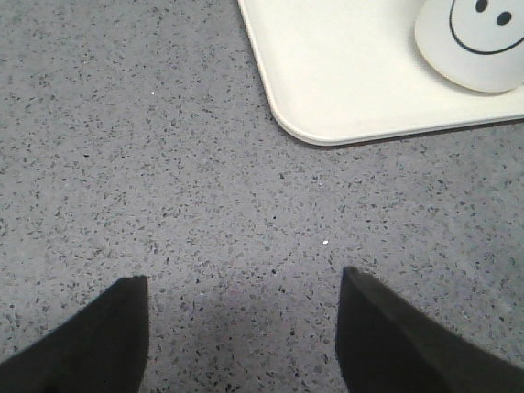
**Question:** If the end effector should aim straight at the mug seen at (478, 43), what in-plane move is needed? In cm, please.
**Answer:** Move the gripper 14.0 cm right and 6.5 cm up.

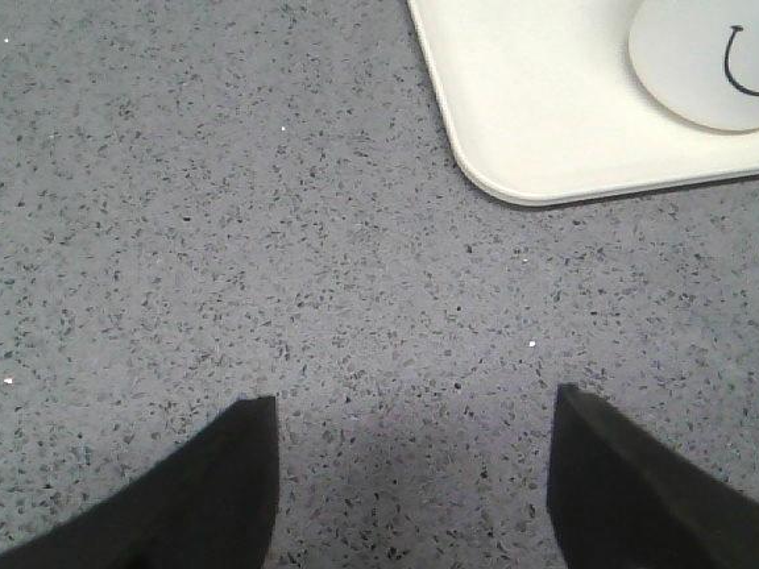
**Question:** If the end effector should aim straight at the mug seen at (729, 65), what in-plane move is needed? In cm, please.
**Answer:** Move the gripper 13.3 cm right and 6.4 cm up.

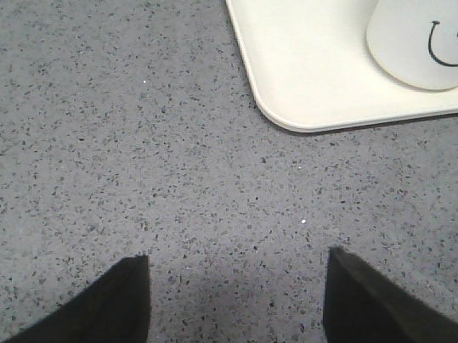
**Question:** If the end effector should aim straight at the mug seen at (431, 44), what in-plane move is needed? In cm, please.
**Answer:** Move the gripper 12.8 cm right and 6.2 cm up.

